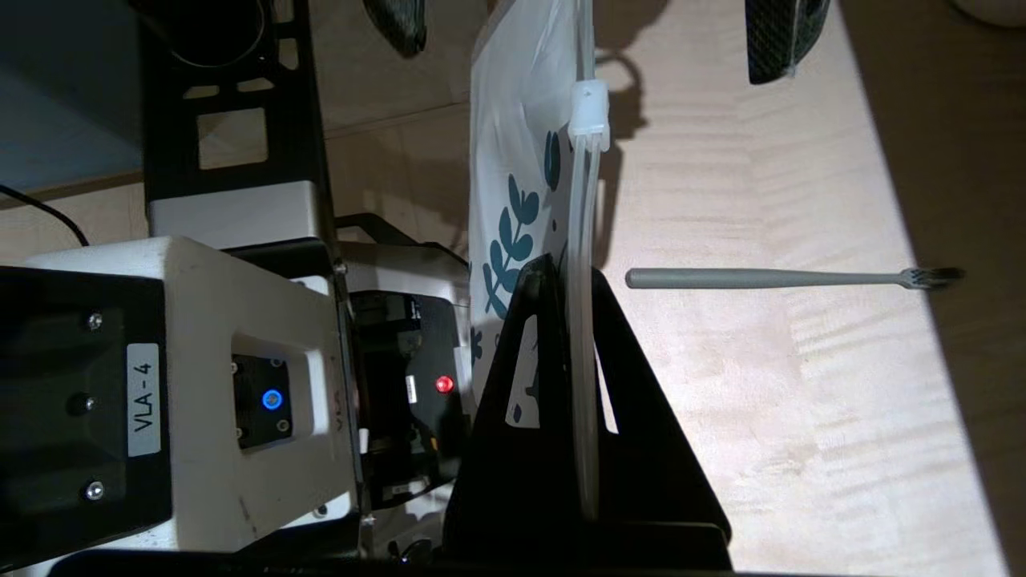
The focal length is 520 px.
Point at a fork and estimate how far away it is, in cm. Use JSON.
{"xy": [769, 279], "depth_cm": 28.3}
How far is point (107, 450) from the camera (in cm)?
17.8
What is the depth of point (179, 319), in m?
0.210
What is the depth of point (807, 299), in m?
0.284
